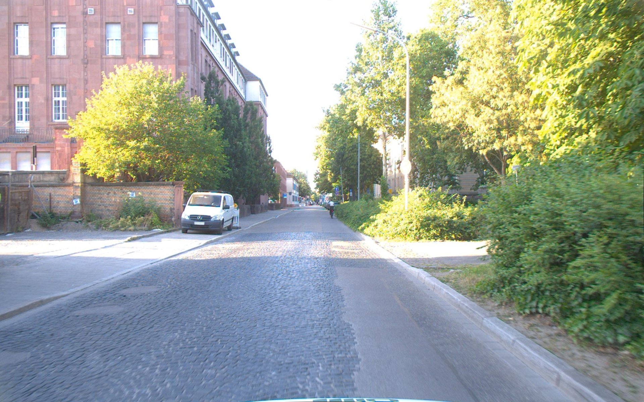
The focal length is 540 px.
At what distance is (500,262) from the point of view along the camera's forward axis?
8.39m

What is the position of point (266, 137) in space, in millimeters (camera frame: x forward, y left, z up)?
(69746, 7860, 7408)

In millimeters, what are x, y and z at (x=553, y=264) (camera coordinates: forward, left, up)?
(6227, -2606, -732)

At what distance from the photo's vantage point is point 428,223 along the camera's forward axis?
2079cm

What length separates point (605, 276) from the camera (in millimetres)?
5614

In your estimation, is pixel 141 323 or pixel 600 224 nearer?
pixel 600 224

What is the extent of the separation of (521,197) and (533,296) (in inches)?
57.3

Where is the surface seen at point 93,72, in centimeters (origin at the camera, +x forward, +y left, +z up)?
(3866, 1671, 855)

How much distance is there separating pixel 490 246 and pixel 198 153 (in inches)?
898

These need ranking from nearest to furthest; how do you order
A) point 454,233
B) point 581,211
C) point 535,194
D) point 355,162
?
point 581,211 → point 535,194 → point 454,233 → point 355,162

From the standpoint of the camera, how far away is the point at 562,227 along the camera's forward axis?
6.39 metres

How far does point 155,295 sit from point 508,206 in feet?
18.5

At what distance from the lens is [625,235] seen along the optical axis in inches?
211

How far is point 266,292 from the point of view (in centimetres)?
871

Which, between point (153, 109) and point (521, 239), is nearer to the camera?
point (521, 239)

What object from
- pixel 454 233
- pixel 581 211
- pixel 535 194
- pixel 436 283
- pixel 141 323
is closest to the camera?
pixel 581 211

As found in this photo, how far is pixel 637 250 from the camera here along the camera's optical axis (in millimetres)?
5404

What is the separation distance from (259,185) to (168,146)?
3687cm

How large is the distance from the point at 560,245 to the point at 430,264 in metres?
6.33

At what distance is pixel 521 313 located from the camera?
6996 mm

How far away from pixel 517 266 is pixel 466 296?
83 cm

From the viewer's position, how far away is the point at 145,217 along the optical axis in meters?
26.4

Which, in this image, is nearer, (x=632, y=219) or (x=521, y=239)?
(x=632, y=219)
